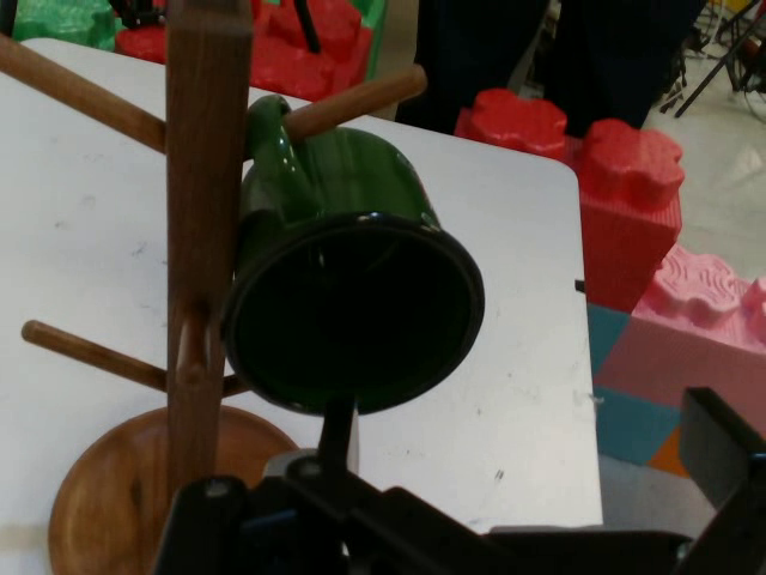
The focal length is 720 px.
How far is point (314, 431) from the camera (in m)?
0.489
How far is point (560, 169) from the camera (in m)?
0.766
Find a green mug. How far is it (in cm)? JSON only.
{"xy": [357, 298], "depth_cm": 31.7}
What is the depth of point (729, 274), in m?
1.037
